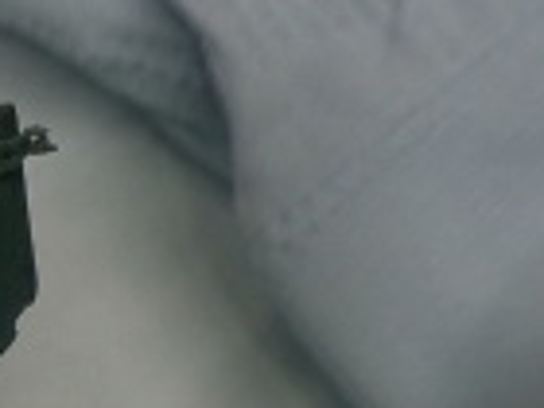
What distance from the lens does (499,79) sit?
13.8 centimetres

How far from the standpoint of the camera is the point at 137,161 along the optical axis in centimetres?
15.4

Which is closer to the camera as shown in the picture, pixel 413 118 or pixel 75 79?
pixel 413 118

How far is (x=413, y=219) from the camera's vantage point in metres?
0.127

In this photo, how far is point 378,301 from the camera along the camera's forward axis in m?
0.123

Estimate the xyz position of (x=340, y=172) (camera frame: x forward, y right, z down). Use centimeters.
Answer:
(12.5, 1.0, -0.5)

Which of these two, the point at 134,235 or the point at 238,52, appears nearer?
the point at 238,52

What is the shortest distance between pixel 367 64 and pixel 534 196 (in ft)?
0.117

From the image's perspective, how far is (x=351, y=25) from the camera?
13.4 centimetres

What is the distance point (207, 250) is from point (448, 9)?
2.29 inches

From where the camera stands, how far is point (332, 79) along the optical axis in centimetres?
12.9

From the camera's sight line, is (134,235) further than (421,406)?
Yes

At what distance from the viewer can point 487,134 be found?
0.443 feet

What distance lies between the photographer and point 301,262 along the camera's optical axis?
120 mm

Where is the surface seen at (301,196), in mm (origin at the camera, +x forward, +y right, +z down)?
(122, 4, -1)

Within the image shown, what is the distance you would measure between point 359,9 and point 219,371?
62 millimetres

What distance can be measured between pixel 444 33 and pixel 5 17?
71 millimetres

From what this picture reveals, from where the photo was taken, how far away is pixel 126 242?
0.483 ft

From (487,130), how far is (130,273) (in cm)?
6.4

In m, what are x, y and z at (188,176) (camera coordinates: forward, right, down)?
(0.154, -0.015, -0.005)

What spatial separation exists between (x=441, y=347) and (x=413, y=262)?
13mm
